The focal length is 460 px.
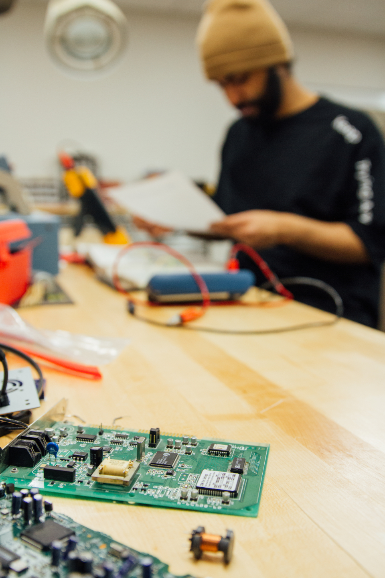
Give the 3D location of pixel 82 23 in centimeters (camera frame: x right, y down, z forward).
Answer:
(-35, -84, 146)

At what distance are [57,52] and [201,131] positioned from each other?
3.31 meters

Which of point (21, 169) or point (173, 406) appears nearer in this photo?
point (173, 406)

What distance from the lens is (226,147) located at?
1.75 m

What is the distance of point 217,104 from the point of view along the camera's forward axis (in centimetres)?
474

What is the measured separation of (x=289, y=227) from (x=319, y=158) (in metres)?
0.30

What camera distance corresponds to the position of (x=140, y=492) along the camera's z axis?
357 mm

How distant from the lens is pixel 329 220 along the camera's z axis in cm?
141

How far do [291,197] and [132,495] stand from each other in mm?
1189

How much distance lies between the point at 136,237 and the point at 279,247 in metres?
1.48

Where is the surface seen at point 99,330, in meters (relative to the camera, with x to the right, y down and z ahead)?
(-0.16, 0.07, 0.81)

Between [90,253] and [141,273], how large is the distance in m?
0.25

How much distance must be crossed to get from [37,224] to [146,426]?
795mm

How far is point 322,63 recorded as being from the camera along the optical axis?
493 centimetres

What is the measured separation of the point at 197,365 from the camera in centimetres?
66

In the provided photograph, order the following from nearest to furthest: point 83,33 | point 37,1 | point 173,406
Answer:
point 173,406 → point 83,33 → point 37,1

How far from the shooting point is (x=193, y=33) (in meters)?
4.52

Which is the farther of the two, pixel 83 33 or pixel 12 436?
pixel 83 33

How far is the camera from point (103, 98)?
4379 millimetres

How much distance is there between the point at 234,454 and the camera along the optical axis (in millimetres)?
413

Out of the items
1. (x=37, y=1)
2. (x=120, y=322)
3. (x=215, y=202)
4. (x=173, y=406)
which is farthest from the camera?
(x=37, y=1)

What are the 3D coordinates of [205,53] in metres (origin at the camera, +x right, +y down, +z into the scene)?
(0.04, -0.70, 1.37)

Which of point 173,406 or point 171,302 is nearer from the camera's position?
point 173,406
